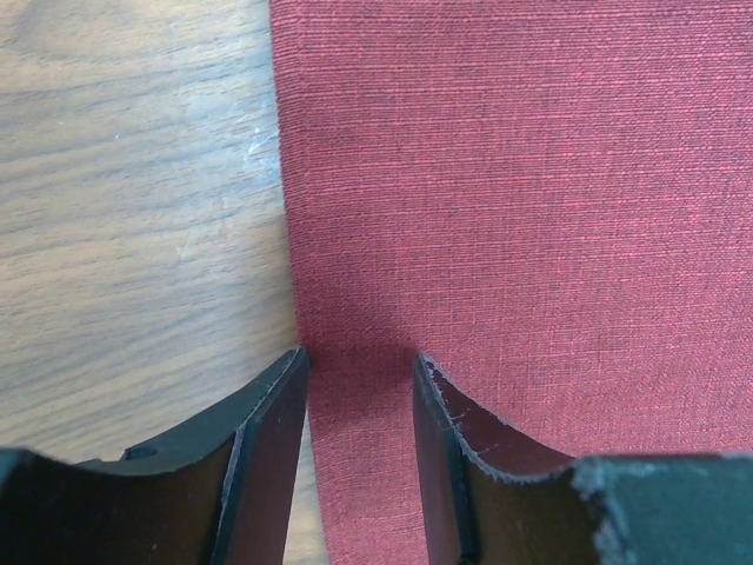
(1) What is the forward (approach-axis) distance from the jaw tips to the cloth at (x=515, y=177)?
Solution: 1.5 in
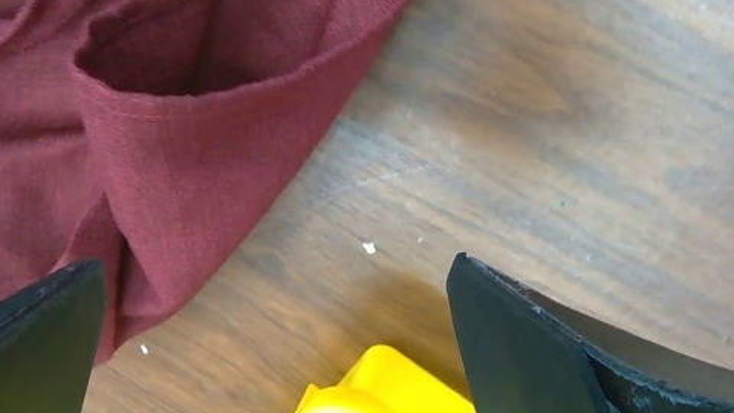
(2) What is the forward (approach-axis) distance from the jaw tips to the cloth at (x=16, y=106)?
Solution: 4.7 in
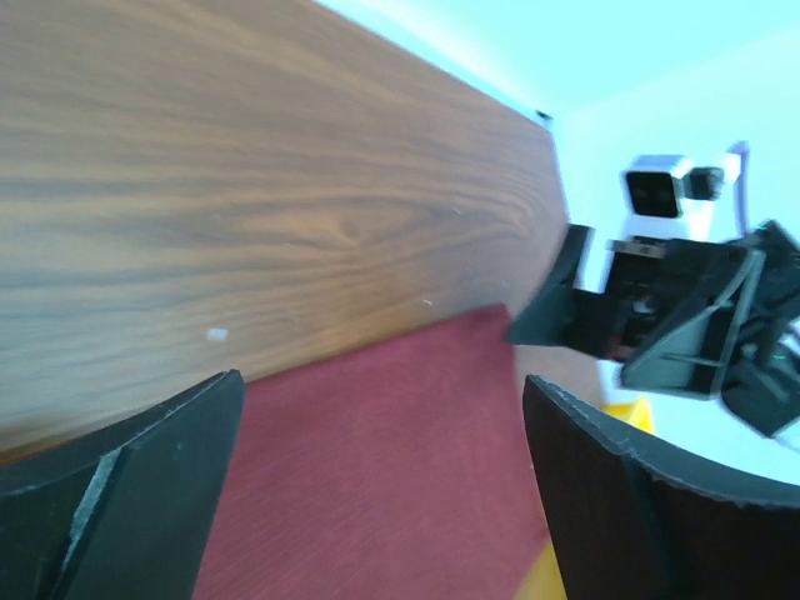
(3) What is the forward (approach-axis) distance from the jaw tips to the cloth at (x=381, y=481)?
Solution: 1.4 in
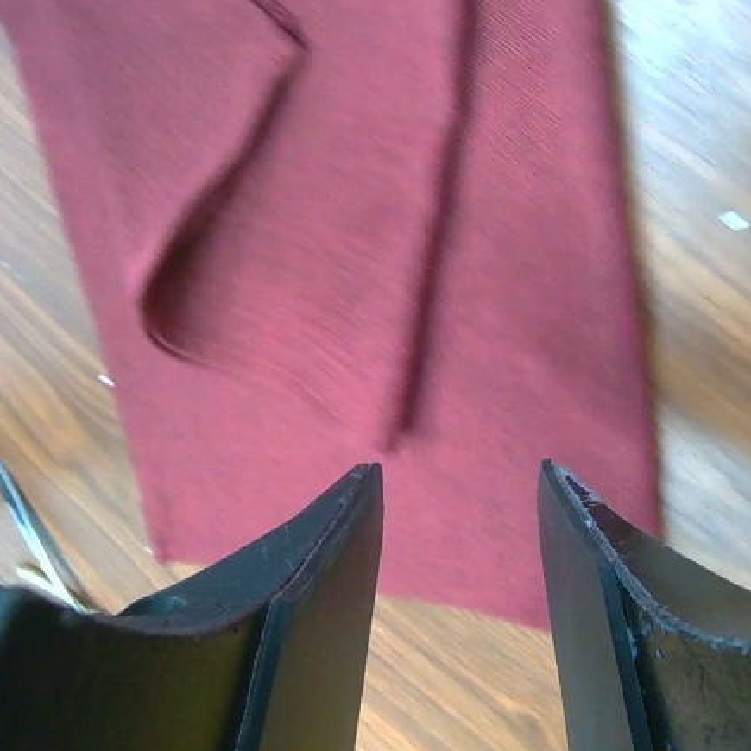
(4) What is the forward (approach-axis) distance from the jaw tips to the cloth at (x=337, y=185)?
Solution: 4.3 in
